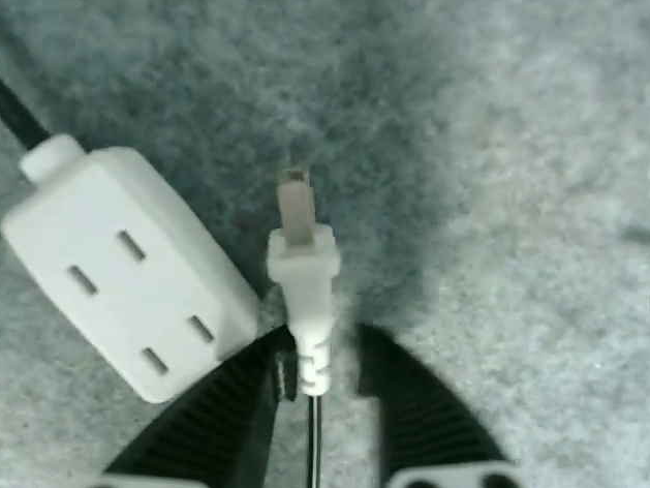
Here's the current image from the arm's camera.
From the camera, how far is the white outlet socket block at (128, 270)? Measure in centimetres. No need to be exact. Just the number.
9
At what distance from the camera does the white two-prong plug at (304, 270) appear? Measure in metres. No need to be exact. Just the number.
0.09
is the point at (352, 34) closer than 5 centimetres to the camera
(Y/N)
N
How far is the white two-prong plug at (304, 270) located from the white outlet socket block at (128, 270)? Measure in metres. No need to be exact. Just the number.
0.04
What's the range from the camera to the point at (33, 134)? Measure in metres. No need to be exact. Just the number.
0.09
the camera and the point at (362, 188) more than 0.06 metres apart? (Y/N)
Y
